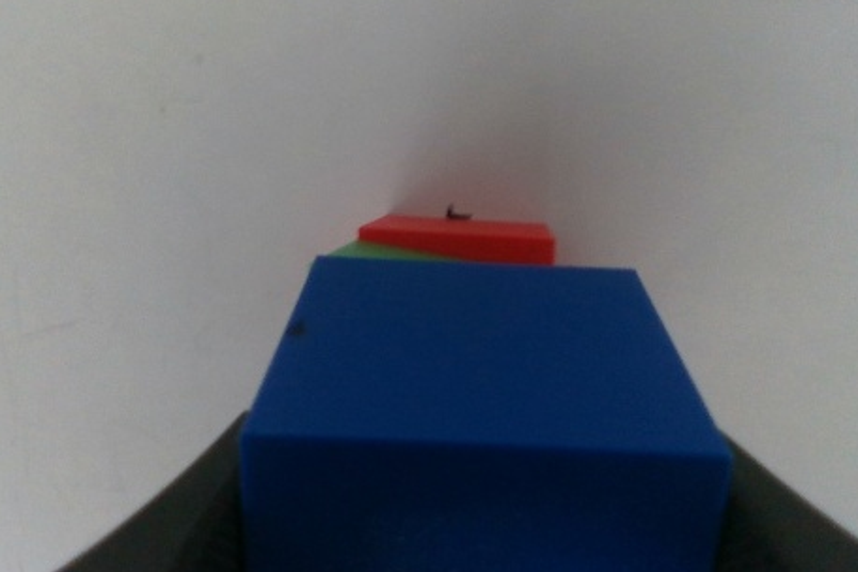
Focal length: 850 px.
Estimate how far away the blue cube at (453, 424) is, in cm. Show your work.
Real span ≈ 5.2 cm
Endpoints: (247, 424), (714, 424)
Apparent span = 714 - 247 = 467 px
Distance from the camera = focal length * real span / apparent span = 850 * 5.2 / 467 = 9.5 cm
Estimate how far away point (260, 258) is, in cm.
26.3
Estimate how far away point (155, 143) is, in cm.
26.4
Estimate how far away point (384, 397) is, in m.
0.100
